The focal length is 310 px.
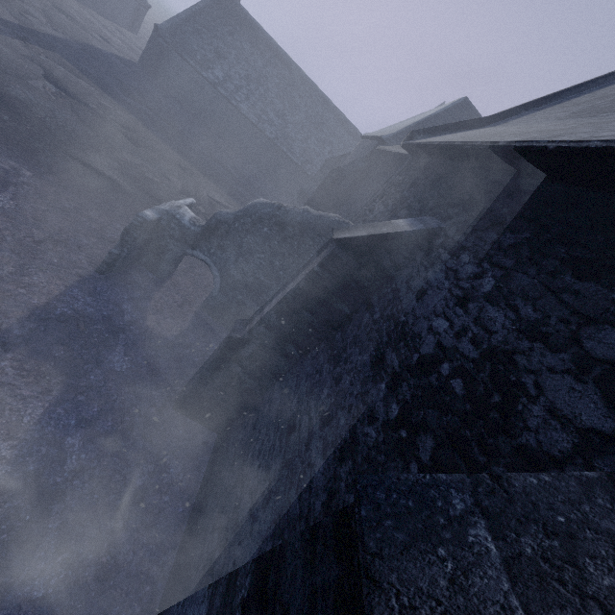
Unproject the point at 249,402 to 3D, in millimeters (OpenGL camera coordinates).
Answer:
(-1157, -1884, -6121)

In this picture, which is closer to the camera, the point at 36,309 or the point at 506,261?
the point at 506,261

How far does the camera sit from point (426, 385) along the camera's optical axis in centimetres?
280

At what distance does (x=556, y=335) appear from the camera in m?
2.14

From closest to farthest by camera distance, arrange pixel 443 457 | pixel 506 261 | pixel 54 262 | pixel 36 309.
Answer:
pixel 443 457 < pixel 506 261 < pixel 36 309 < pixel 54 262

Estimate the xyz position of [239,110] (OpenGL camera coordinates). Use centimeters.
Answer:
(-589, 1709, -2675)

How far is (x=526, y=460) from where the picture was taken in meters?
1.83

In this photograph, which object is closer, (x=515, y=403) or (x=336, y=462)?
(x=515, y=403)

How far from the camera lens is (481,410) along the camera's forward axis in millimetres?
2236

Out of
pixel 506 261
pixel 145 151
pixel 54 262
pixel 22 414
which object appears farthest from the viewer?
pixel 145 151

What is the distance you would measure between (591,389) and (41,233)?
9624mm

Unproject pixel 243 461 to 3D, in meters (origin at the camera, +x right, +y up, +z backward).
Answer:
(-1.00, -2.41, -4.81)

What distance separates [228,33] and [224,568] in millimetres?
36783

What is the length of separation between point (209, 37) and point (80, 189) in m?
26.3

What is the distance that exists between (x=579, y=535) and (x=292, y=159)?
31.1 m

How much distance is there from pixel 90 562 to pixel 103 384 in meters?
2.70

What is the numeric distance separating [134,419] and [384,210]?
6.62 m

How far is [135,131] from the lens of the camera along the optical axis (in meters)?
15.1

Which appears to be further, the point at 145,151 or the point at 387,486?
the point at 145,151

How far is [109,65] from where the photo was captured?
19562mm

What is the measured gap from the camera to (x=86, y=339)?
6047 millimetres

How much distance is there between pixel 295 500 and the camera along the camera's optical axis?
10.7 ft

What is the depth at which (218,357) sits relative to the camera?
5.62 meters
